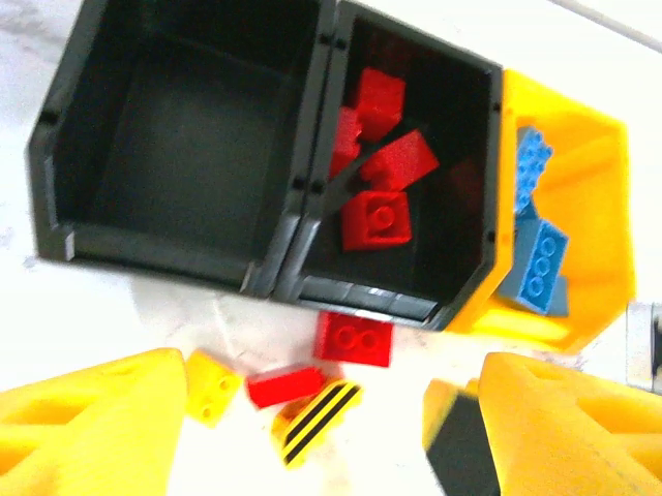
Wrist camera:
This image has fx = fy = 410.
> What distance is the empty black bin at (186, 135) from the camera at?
26.9 centimeters
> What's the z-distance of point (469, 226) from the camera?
25.7 centimeters
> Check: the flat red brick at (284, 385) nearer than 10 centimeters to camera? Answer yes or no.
No
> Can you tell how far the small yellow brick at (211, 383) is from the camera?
21.9 centimeters
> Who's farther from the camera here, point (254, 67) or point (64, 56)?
Point (254, 67)
